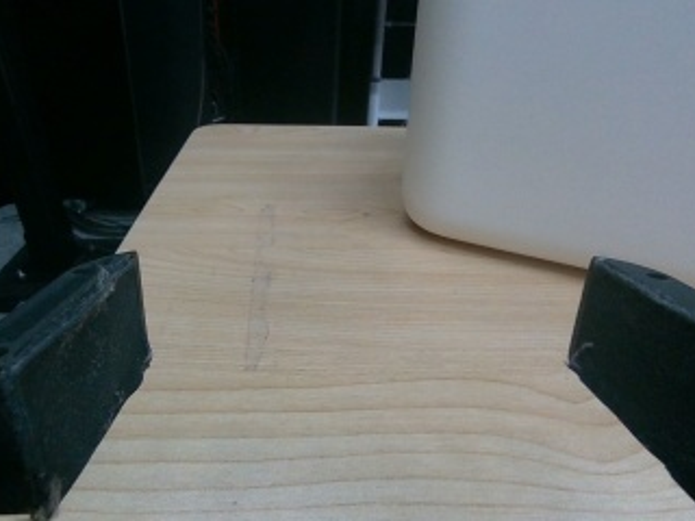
<question>Can you tell me which is farther away, the surface at (x=478, y=307) or the surface at (x=578, y=424)? Format: JSON</question>
<answer>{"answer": "surface at (x=478, y=307)"}</answer>
<question>Give the 3D distance separating the surface at (x=578, y=424) and the surface at (x=203, y=252). Measure in cm. Format: JSON</question>
<answer>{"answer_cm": 19.1}</answer>
<question>The surface at (x=276, y=33) to the surface at (x=159, y=344), how far (cm)? Format: JSON</question>
<answer>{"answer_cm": 166.9}</answer>
<question>Of the surface at (x=159, y=344) and the surface at (x=389, y=483), which has the smaller depth? Format: JSON</question>
<answer>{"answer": "surface at (x=389, y=483)"}</answer>
<question>What distance is the surface at (x=276, y=33) from the camera at (cm)? Format: JSON</question>
<answer>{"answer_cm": 162.9}</answer>
<question>I'd like to know which is nearer the camera: the surface at (x=481, y=430) or the surface at (x=203, y=252). Format: JSON</question>
<answer>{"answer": "surface at (x=481, y=430)"}</answer>
<question>Let me check the distance from the surface at (x=478, y=307) to the surface at (x=389, y=483). Measure in cm. Format: JSON</question>
<answer>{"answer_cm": 10.4}</answer>
